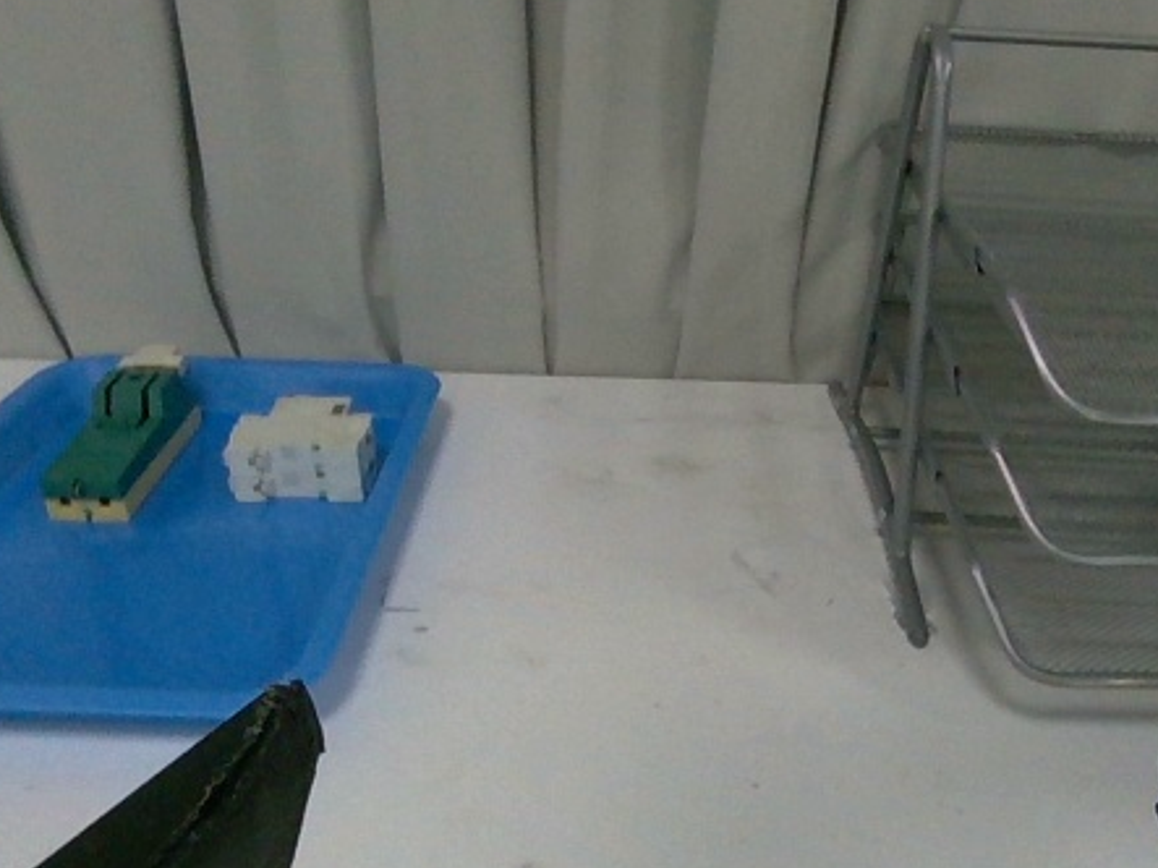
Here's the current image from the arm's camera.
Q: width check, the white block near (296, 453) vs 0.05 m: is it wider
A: yes
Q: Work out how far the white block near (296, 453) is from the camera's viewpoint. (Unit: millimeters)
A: ~594 mm
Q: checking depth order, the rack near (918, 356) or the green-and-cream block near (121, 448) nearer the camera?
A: the rack
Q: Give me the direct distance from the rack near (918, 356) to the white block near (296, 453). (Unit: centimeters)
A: ~34.5 cm
